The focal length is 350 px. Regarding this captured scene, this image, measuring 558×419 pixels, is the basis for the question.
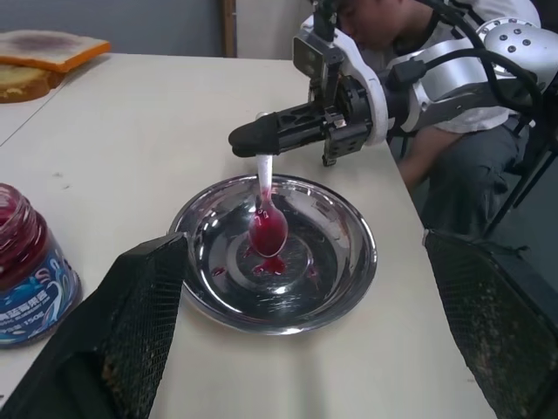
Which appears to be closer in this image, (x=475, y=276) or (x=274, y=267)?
(x=475, y=276)

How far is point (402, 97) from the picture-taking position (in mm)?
262

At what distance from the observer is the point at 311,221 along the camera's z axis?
26.8cm

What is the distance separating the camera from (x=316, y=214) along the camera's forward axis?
268 mm

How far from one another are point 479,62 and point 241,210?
0.690 ft

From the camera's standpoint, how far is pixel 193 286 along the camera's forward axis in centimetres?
21.2

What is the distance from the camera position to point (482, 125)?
0.823 meters

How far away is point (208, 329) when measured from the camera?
214 mm

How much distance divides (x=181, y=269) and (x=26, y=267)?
127 millimetres

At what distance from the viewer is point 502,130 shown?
83.1 cm

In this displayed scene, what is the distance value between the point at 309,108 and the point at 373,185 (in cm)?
10.4

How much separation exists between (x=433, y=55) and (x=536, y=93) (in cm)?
8.3

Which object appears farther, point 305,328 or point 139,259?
point 305,328

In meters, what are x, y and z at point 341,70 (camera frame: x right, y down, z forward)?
(0.048, -0.110, 0.264)

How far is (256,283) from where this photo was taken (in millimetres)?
237

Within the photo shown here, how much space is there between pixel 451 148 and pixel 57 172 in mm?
877

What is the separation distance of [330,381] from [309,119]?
0.601ft

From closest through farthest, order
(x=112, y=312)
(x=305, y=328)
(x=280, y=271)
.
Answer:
(x=112, y=312)
(x=305, y=328)
(x=280, y=271)

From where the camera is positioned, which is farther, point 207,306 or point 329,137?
point 329,137

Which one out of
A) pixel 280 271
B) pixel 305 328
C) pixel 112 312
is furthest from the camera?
pixel 280 271

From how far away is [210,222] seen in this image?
0.843 ft

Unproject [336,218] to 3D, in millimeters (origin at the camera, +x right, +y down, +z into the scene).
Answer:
(44, 4, 261)

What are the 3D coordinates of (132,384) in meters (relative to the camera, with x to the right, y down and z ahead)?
(-0.027, 0.032, 0.064)
